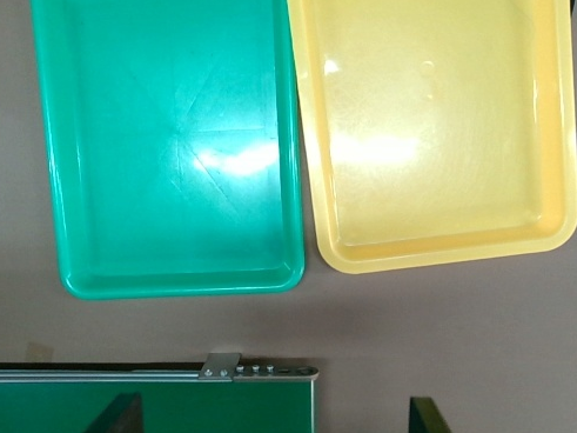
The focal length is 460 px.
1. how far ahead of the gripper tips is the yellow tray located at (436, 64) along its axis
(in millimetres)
approx. 323mm
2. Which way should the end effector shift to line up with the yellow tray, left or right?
right
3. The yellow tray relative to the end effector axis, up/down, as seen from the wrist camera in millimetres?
205mm up
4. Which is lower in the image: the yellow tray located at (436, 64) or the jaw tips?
the jaw tips
